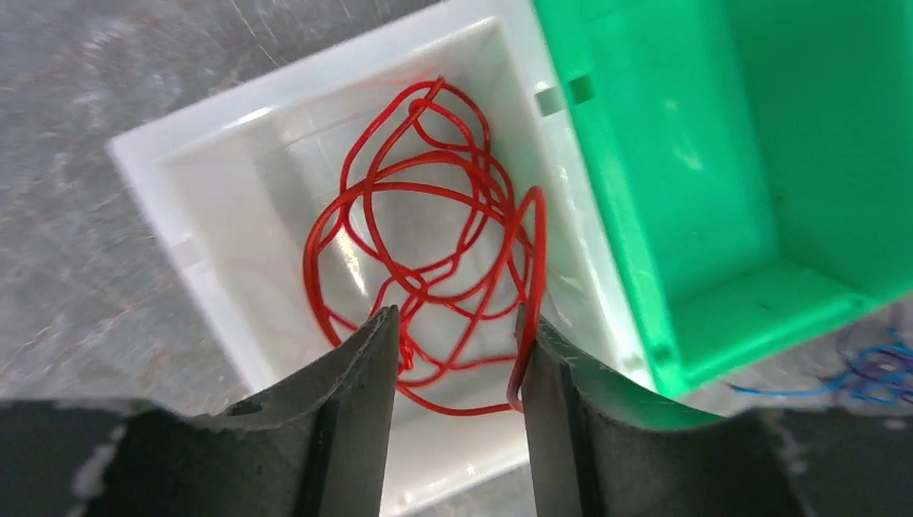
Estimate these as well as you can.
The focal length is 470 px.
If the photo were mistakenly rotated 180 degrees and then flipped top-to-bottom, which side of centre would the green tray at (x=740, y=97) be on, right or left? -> left
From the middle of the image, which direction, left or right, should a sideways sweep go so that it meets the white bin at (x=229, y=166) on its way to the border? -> left
